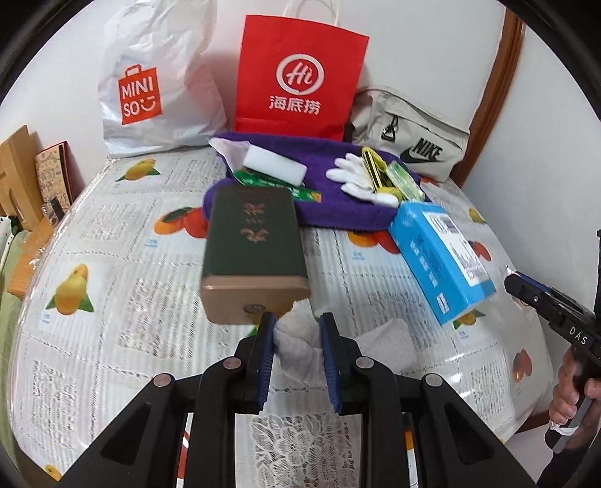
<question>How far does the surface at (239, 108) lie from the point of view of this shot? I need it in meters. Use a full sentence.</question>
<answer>In camera coordinates, the surface at (239, 108) has a depth of 0.369 m.</answer>
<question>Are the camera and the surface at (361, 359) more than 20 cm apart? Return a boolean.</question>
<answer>False</answer>
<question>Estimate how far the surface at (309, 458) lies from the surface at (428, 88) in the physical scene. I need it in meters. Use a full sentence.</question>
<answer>The 3D distance between the surface at (428, 88) and the surface at (309, 458) comes to 0.793 m.</answer>
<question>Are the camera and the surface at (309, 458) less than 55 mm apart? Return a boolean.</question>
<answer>False</answer>
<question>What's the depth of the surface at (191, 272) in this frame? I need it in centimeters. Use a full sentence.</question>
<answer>The surface at (191, 272) lies at roughly 21.7 cm from the camera.</answer>
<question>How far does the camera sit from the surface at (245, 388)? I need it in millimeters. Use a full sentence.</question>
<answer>Along the camera's viewing axis, the surface at (245, 388) is 69 mm out.</answer>
